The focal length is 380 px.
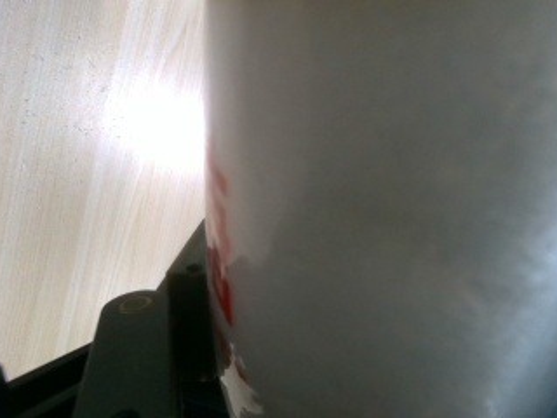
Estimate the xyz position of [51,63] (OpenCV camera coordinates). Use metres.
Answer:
(-0.100, -0.064, 0.171)

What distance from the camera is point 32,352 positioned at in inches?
8.21

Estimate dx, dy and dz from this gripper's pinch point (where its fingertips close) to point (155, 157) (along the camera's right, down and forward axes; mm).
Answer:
(-106, -45, 175)

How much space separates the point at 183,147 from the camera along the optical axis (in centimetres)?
33.1

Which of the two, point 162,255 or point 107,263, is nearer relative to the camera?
point 107,263

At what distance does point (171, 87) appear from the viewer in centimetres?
28.3

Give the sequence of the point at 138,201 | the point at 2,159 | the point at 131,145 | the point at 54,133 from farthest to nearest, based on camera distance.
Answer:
1. the point at 138,201
2. the point at 131,145
3. the point at 54,133
4. the point at 2,159

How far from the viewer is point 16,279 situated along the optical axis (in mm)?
184

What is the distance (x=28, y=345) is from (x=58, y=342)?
24 mm

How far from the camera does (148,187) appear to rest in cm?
28.9

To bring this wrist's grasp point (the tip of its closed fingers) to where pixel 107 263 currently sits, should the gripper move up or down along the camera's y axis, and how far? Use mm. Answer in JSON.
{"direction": "down", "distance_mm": 30}

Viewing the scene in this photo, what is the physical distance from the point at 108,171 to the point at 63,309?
84 mm

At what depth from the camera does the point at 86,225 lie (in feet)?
0.740

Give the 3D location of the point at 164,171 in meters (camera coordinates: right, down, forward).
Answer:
(-0.090, -0.030, 0.308)

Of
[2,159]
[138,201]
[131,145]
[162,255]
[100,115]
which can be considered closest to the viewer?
[2,159]

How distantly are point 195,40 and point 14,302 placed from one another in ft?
0.717

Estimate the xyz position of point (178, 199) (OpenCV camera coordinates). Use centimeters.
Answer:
(-9.0, -0.9, 34.9)

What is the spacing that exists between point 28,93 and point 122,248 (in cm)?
13.3

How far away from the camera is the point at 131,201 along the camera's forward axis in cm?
27.0

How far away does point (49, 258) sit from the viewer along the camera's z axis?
0.203 meters

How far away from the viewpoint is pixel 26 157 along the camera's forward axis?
17.2cm

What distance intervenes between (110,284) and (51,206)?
9.2 centimetres

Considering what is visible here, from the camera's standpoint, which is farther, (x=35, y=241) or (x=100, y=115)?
(x=100, y=115)

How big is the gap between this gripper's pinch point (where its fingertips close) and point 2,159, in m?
0.140

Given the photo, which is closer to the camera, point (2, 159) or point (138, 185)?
point (2, 159)

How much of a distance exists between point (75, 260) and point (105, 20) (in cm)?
13.2
